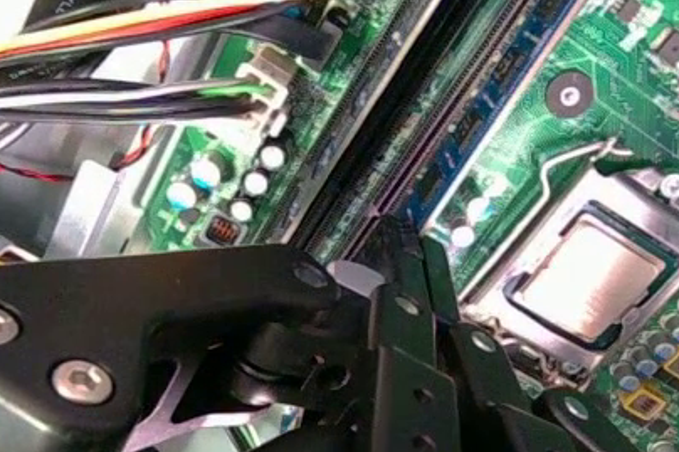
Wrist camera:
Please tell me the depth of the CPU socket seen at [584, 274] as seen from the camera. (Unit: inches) Approx. 7.5 inches.
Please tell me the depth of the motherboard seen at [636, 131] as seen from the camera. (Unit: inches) Approx. 6.8 inches.
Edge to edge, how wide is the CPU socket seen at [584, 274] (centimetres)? Approx. 5.6 centimetres.
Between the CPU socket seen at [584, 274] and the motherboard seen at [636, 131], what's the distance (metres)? Approx. 0.041 metres.
